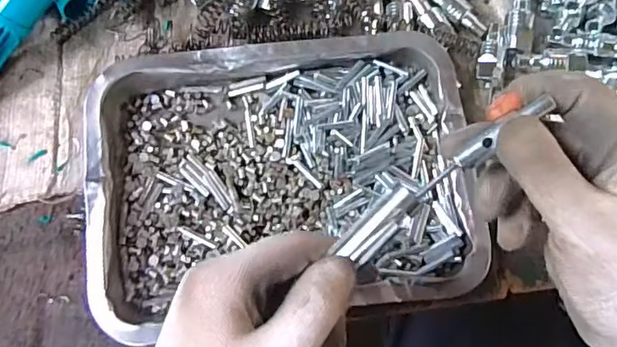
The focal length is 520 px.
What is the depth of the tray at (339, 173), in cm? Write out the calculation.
Edge pixels: (83, 239), (490, 239)
Actual size ~ 27.6 cm
Size in the image = 490 - 83 = 407 px
Depth = focal length * actual size / size in the image = 520 * 27.6 / 407 = 35.3 cm
